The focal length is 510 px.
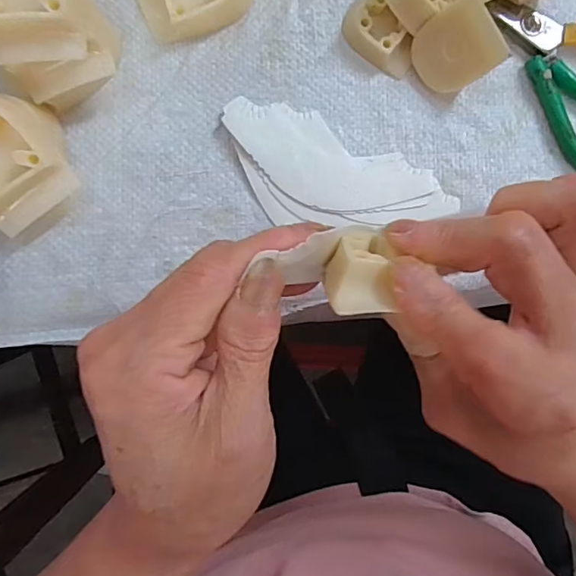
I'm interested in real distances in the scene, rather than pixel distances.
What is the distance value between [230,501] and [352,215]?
16.0cm

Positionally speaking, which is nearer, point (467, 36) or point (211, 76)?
point (467, 36)

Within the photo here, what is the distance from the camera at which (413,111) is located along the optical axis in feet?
0.90

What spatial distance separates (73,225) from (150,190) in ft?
0.14

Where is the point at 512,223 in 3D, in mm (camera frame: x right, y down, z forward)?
(67, -20, 142)

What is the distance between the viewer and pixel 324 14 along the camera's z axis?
272 millimetres

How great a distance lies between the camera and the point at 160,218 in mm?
276

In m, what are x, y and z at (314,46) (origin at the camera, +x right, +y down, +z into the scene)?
(0.016, -0.138, 0.273)

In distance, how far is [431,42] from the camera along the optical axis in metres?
0.26

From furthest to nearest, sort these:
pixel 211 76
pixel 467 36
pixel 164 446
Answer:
1. pixel 211 76
2. pixel 467 36
3. pixel 164 446

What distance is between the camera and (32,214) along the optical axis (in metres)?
0.26

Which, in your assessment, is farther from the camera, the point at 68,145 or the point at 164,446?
the point at 68,145

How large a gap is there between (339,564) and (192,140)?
0.23 m

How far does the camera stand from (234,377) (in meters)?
0.16

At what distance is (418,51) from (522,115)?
0.07 metres

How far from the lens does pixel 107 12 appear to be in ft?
0.90

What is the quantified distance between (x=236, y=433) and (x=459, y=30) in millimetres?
225

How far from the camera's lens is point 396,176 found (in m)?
0.27

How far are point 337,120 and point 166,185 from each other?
0.331 ft

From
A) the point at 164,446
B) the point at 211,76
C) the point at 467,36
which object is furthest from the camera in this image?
the point at 211,76

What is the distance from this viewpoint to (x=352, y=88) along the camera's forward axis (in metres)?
0.28

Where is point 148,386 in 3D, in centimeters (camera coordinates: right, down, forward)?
(-3.8, 2.6, 14.8)

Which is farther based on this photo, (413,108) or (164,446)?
(413,108)
